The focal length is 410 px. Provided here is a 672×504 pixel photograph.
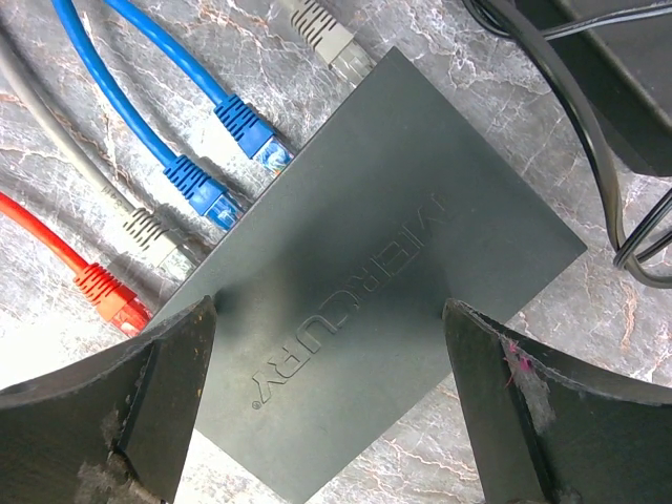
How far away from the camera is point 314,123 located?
165 millimetres

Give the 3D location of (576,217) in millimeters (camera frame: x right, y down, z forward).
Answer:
(101, -15, 170)

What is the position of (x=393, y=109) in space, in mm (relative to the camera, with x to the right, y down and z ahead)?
(20, -49, 139)

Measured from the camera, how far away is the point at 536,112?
0.529ft

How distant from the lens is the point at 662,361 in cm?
18.2

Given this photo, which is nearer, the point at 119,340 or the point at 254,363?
the point at 254,363

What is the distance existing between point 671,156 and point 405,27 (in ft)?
0.336

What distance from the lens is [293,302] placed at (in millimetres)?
155

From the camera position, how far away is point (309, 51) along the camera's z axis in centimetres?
15.9

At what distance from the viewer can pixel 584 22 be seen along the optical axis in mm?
121

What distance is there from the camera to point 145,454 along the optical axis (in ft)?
0.311

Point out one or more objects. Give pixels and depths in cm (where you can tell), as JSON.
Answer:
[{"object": "red plug", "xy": [110, 297], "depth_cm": 16.4}, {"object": "thin black cord", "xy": [604, 169]}, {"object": "switch", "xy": [378, 305], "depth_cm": 15.4}, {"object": "pale grey plug", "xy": [331, 44], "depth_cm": 14.2}, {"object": "black power brick", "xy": [620, 74], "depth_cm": 12.4}]

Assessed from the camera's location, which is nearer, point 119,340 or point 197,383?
point 197,383

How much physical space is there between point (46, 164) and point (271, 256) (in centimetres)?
10.7

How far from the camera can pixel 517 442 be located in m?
0.093

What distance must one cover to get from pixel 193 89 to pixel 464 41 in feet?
0.354

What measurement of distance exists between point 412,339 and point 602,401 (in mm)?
94

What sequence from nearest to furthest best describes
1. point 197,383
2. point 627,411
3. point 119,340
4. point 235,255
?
1. point 627,411
2. point 197,383
3. point 235,255
4. point 119,340
